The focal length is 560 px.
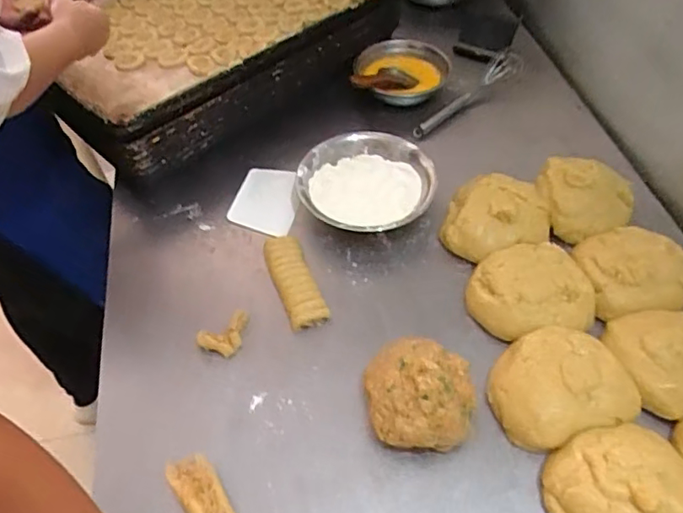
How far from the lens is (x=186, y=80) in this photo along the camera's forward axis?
0.87m

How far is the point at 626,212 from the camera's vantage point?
75.8 cm

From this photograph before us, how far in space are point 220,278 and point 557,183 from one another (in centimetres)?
47.1

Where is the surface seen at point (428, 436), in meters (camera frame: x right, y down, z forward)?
(0.087, 0.180, 0.565)

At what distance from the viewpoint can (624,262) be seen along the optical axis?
0.68 meters

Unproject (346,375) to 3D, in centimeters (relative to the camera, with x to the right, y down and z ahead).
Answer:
(0.6, 13.7, 65.5)

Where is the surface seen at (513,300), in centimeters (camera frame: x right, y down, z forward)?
(20.1, 5.2, 65.8)

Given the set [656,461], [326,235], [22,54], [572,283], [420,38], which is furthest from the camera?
[420,38]

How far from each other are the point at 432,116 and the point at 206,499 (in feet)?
2.17

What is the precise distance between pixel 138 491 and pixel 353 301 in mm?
324

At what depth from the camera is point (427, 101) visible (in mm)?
930

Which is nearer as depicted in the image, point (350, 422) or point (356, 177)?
point (350, 422)

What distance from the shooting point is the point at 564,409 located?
22.76 inches

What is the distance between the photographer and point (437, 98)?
0.92 metres

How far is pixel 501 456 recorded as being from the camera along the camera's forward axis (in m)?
0.60

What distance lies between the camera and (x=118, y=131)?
760mm

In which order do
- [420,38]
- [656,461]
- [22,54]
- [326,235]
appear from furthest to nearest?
[420,38] > [326,235] > [22,54] > [656,461]

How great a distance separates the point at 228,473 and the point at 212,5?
81.9 cm

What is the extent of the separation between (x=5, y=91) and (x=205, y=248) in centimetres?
30.5

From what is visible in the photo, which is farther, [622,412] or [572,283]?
[572,283]

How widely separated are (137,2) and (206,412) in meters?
0.76

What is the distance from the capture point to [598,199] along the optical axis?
2.483 ft

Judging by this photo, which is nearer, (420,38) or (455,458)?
(455,458)
